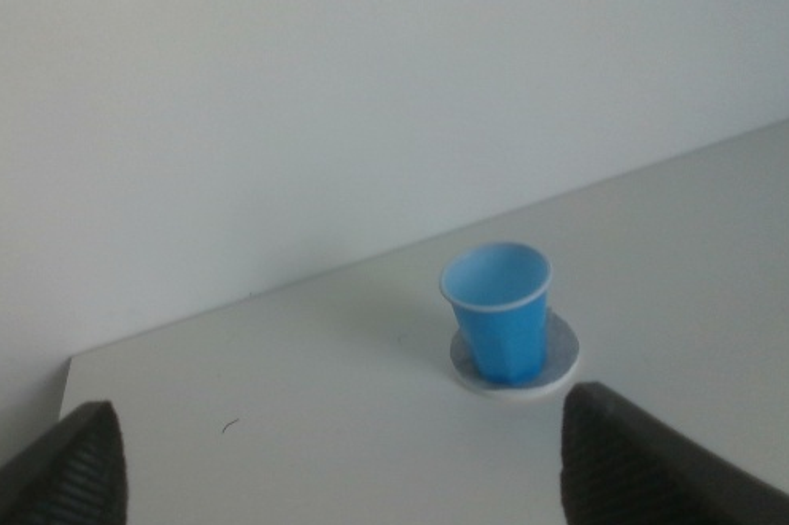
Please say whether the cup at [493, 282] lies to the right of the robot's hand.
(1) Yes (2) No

(1) Yes

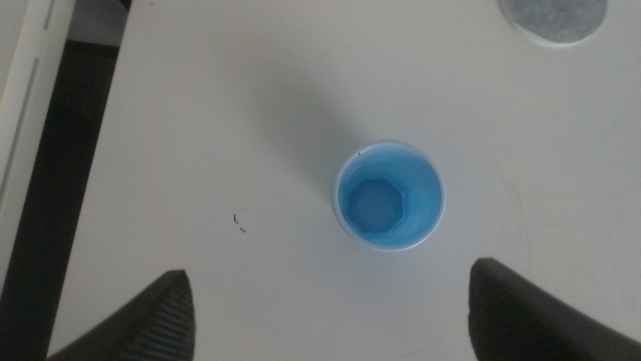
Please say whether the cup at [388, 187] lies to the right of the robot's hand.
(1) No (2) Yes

(2) Yes

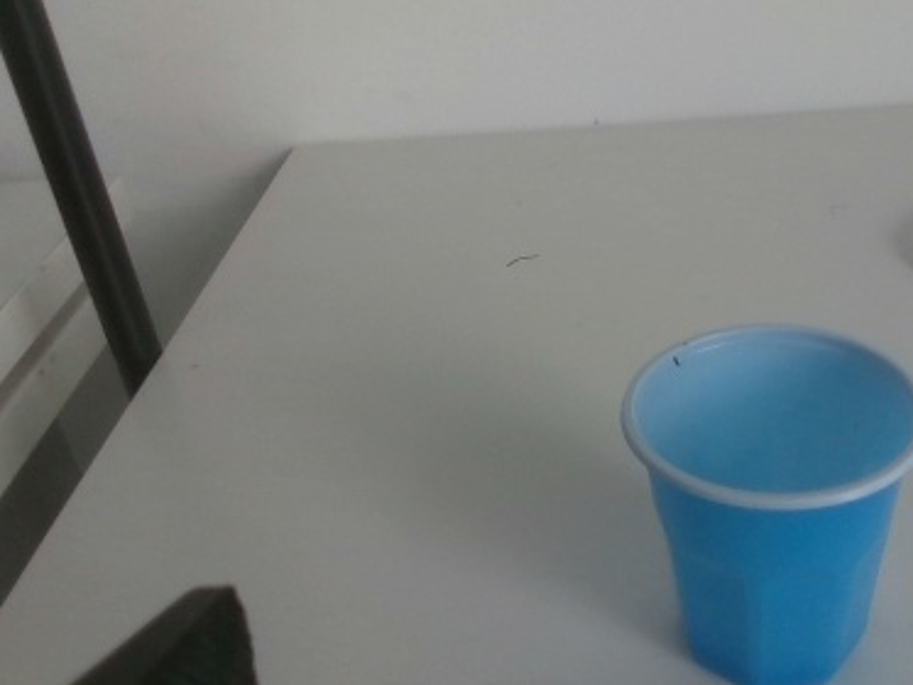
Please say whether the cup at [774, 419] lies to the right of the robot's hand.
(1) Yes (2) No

(1) Yes

